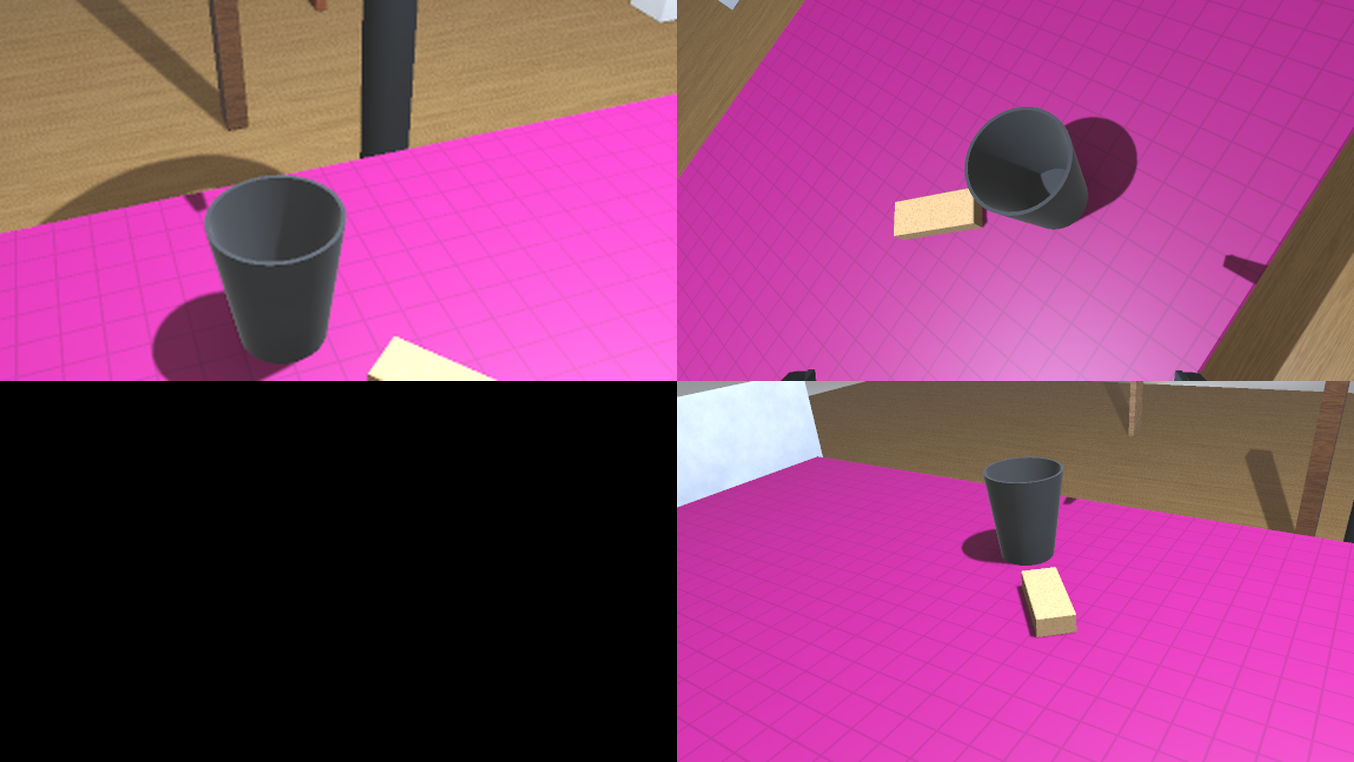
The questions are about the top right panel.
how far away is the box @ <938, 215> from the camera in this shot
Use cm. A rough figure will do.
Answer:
49
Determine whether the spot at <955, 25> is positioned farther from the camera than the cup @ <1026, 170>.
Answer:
Yes.
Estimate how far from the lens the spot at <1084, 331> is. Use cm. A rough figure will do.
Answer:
42
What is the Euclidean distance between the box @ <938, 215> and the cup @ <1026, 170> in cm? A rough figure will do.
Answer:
11
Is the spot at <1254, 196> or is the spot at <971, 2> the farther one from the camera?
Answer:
spot at <971, 2>
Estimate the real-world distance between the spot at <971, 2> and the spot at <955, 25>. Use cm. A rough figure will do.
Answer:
4
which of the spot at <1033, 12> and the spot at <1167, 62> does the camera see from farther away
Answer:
spot at <1033, 12>
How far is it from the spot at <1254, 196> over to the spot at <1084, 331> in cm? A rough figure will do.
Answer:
19
